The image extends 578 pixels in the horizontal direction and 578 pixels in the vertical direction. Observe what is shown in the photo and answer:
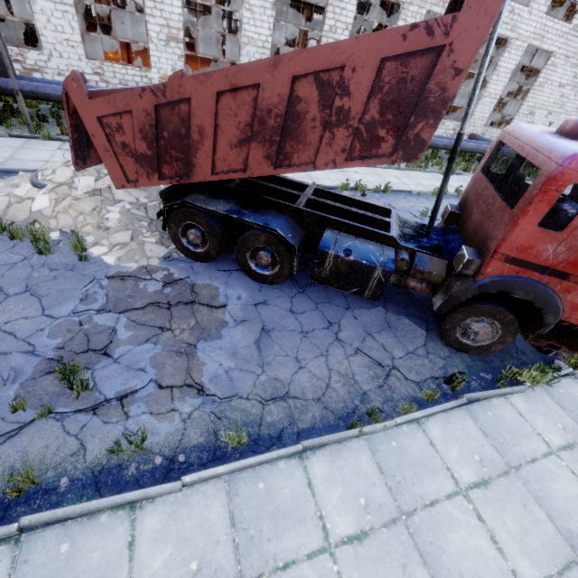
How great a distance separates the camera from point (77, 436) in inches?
141

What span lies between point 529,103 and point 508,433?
97.0 feet

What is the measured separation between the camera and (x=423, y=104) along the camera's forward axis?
3.57 metres

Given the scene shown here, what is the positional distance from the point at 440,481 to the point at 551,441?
2357 mm

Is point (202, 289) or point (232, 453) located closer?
point (232, 453)

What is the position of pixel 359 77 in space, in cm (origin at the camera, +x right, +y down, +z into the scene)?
(88, -264, 360)

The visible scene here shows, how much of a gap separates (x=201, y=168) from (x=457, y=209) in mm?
5450

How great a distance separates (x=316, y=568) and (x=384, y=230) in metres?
5.50

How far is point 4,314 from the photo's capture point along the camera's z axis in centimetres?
470

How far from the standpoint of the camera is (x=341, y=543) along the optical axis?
326 centimetres

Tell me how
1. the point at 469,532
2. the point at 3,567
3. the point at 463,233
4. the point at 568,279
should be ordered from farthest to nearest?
the point at 463,233
the point at 568,279
the point at 469,532
the point at 3,567

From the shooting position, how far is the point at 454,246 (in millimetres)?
5750

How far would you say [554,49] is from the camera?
67.8ft

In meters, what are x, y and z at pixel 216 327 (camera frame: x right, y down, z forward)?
(-1.33, 0.70, 5.27)

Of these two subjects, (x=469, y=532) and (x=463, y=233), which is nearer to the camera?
(x=469, y=532)

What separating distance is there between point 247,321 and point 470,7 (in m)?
4.93

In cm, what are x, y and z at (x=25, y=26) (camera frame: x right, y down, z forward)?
(-1922, -1915, 2109)

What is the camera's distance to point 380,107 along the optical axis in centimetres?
375

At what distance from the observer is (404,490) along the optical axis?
378 centimetres

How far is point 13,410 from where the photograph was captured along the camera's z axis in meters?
3.57

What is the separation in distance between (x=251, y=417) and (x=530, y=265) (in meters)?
4.75

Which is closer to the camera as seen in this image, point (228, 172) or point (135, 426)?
point (135, 426)

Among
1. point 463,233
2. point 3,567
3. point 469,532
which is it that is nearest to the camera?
point 3,567
